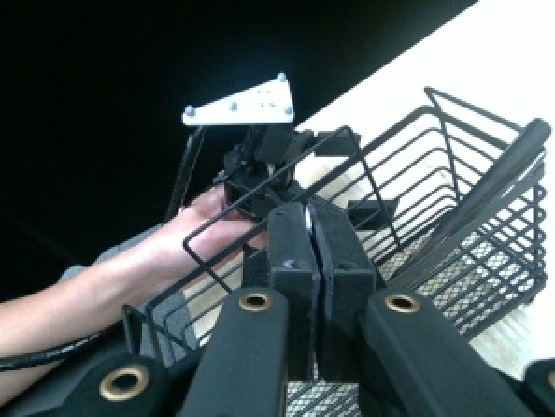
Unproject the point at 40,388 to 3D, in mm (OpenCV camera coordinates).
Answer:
(-209, 158, 346)

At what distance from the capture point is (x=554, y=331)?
251 mm

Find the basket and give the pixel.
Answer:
[428,214]

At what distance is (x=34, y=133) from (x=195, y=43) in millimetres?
469

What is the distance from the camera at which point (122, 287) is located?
0.322 m

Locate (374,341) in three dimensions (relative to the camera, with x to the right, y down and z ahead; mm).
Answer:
(17, 23, 70)

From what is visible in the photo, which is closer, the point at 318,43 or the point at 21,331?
the point at 21,331

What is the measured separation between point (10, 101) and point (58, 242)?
48.3cm

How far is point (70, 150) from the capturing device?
106.5cm

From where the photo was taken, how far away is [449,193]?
344 millimetres

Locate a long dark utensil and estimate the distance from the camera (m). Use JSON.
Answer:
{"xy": [484, 193], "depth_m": 0.189}

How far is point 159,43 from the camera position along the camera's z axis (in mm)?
951

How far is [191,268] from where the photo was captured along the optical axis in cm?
31.7

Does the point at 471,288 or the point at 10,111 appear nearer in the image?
the point at 471,288

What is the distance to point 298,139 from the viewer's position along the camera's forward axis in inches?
13.94

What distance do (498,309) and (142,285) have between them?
251mm

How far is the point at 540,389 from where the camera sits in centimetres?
5.5

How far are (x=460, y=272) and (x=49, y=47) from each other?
3.148 feet

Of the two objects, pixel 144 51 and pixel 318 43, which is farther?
pixel 318 43
